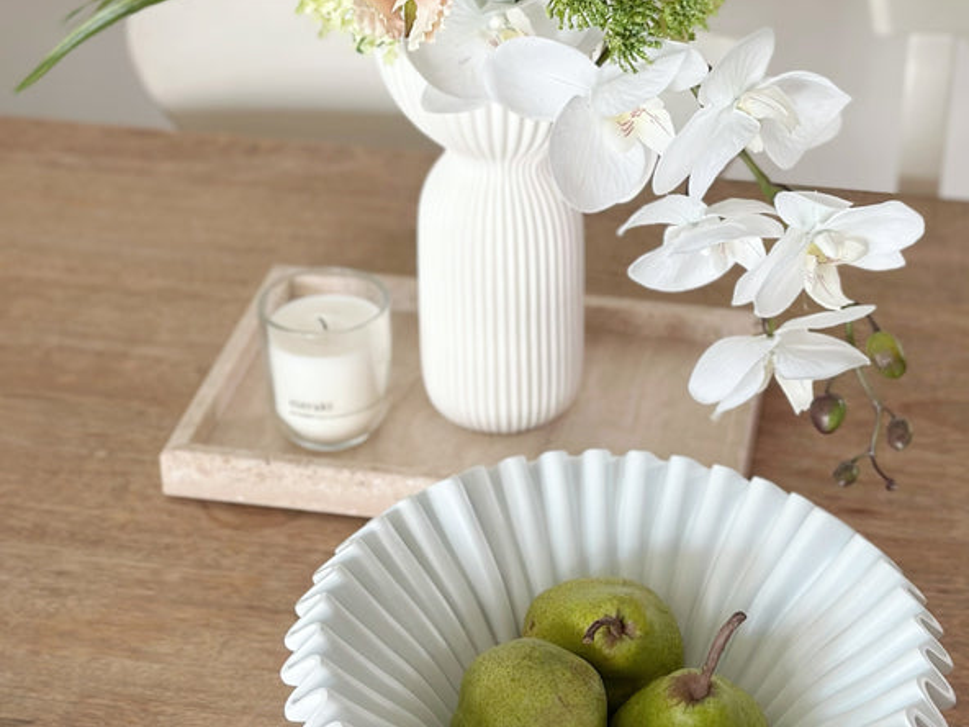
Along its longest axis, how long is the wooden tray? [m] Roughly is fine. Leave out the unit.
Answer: 0.3
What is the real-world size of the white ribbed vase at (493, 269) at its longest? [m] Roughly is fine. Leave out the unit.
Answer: 0.2
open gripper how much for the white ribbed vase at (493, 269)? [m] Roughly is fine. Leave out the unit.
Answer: 0.1
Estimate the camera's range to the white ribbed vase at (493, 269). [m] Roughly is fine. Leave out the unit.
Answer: 1.3
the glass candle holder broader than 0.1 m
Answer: No
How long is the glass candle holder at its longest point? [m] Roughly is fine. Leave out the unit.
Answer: 0.1
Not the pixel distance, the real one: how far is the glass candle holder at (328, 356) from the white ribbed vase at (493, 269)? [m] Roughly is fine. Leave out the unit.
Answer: 0.1
